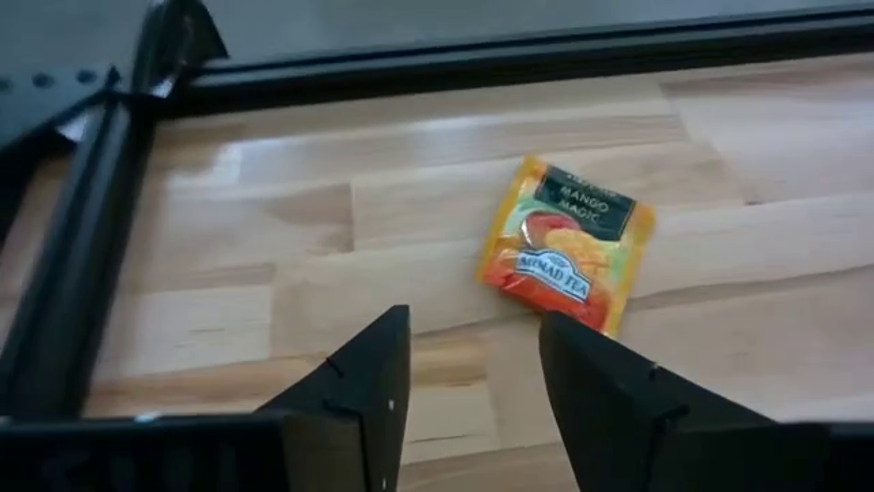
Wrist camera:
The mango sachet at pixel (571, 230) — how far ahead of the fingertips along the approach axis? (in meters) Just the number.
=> 0.120
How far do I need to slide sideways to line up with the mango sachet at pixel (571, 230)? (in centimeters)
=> right 5.6
